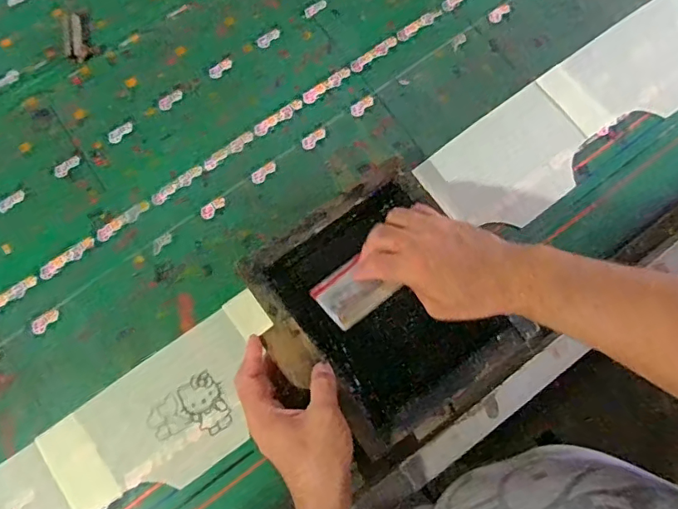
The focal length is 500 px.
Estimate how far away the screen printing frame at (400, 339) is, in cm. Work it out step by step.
Edge pixels: (312, 212), (452, 414)
Actual size ≈ 26.7 cm
Apparent size = √((452 − 312)² + (414 − 212)²) = 246 px
Distance = focal length × actual size ÷ apparent size = 500 × 26.7 ÷ 246 = 54.3 cm
